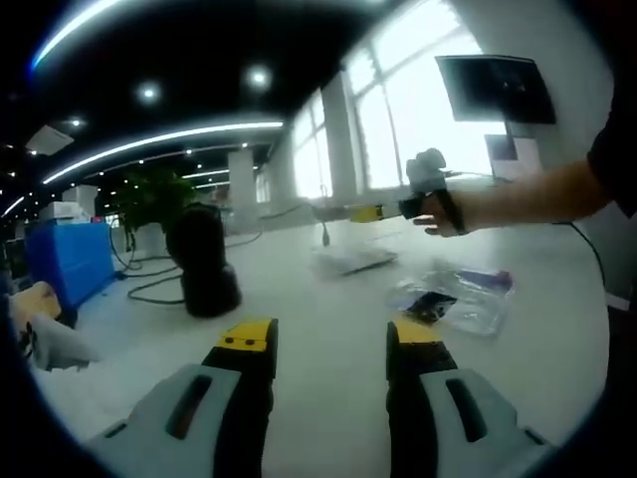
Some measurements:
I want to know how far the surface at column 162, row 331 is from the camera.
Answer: Around 18.8 centimetres.
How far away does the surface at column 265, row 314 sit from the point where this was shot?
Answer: Around 24.8 centimetres.
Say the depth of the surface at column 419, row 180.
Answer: Around 30.9 centimetres.
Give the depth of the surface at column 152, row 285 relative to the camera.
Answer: Around 33.6 centimetres.
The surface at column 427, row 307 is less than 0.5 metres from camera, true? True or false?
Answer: True.
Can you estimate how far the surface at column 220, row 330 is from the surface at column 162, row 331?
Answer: Around 8.5 centimetres.
